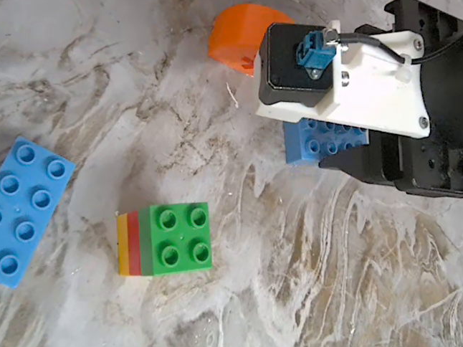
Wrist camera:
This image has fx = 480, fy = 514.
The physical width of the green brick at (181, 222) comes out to 3.3 centimeters.
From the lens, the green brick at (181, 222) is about 23.9 centimeters away.
